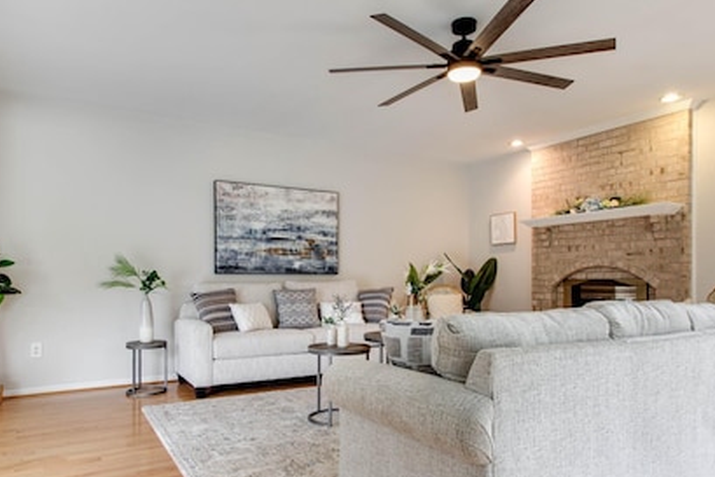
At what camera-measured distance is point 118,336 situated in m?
4.63

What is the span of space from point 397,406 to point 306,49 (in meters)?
2.64

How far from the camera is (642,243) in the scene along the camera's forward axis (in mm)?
4911

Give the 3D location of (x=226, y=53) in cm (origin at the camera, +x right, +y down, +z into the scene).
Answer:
(-90, -127, 360)

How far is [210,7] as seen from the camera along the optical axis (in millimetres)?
3017

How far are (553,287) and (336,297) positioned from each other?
2507 millimetres

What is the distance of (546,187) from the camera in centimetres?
593

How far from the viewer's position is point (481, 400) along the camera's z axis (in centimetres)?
149

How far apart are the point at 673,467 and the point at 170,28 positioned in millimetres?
3546

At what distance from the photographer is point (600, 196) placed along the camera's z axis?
531cm

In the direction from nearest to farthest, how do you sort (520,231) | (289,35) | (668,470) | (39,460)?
(668,470)
(39,460)
(289,35)
(520,231)

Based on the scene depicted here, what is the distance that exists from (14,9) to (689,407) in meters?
4.05

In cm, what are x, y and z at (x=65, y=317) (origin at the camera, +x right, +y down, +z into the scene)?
(-257, 70, 444)

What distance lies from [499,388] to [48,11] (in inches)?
128

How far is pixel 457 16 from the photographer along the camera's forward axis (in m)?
3.09

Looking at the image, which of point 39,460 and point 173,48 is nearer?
point 39,460

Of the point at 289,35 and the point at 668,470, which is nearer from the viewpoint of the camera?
the point at 668,470

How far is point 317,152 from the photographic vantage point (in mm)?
5841

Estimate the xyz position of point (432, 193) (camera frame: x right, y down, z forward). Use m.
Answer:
(1.00, -0.58, 6.74)

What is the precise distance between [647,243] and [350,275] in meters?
3.13

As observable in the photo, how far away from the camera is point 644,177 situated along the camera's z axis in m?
4.94

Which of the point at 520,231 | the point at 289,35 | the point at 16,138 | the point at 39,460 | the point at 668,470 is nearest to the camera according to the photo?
the point at 668,470
